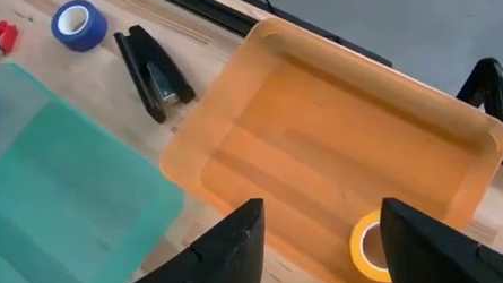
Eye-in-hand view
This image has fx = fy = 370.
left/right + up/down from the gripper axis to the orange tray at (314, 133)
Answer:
It's 1.3 cm to the right and 6.4 cm down in the gripper's frame.
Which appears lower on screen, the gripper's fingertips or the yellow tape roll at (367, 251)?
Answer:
In the image, the yellow tape roll at (367, 251) appears lower than the gripper's fingertips.
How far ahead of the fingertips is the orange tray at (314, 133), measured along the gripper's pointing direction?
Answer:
About 27.5 cm along the axis.
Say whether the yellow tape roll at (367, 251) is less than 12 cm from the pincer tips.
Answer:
no
